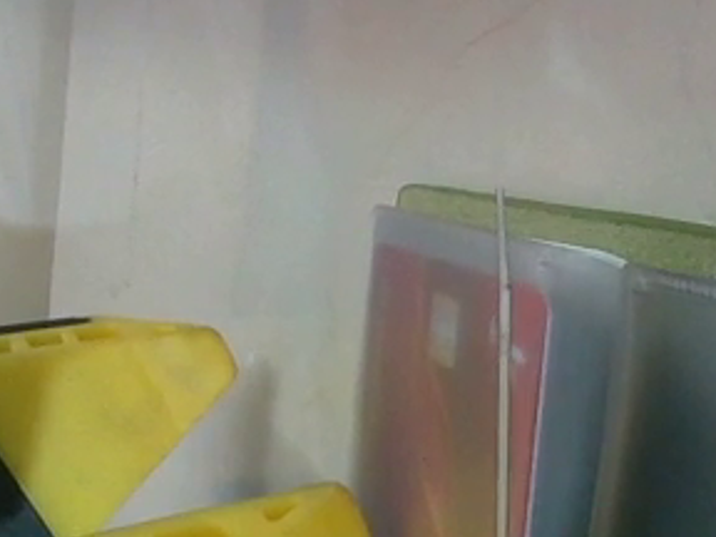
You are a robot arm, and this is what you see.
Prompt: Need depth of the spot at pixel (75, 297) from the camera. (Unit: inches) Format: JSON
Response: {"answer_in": 21.0}

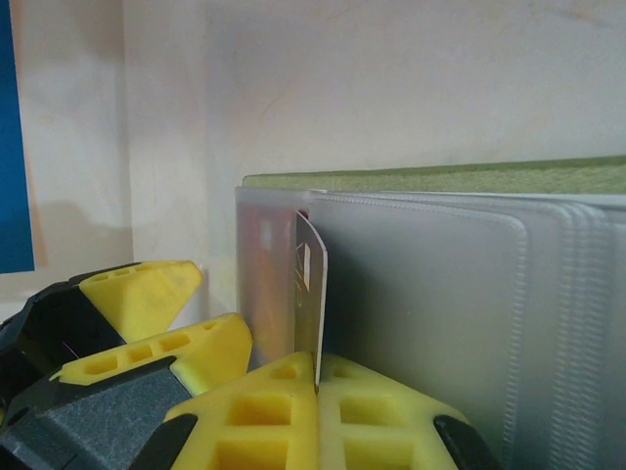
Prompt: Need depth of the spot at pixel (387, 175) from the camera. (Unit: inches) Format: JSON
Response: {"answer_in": 3.6}

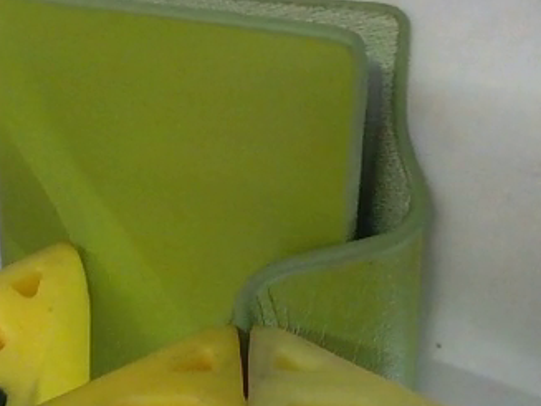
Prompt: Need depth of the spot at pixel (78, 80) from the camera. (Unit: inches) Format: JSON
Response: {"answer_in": 4.2}

